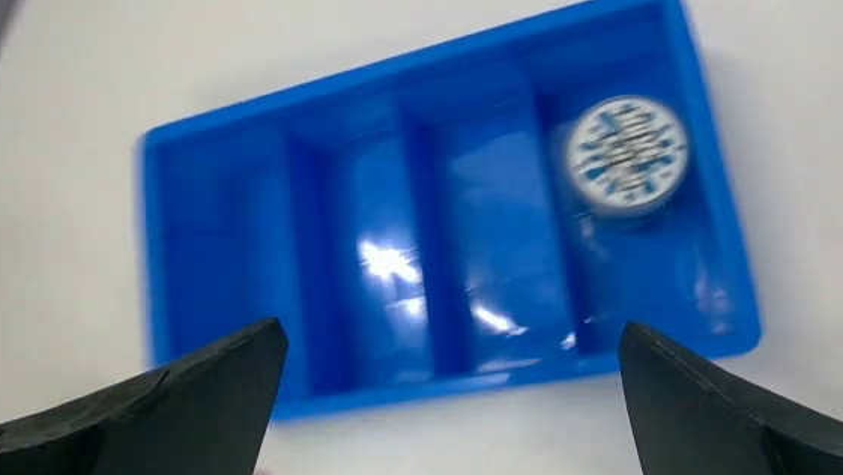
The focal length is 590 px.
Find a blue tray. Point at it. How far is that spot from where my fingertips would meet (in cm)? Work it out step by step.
Where the fingertips would meet: at (448, 334), depth ≈ 14.9 cm
Blue tray: at (386, 206), depth ≈ 41.8 cm
Ahead = object depth - fingertip depth = 41.8 - 14.9 = 26.9 cm
Right of the fingertips ≈ -5.4 cm
Down from the fingertips ≈ -5.6 cm
Distance = √(ahead² + right² + down²) = √(26.9² + (-5.4)² + (-5.6)²) = 28.0 cm
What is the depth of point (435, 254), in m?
0.385
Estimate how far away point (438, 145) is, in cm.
41.1
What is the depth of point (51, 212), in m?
0.504
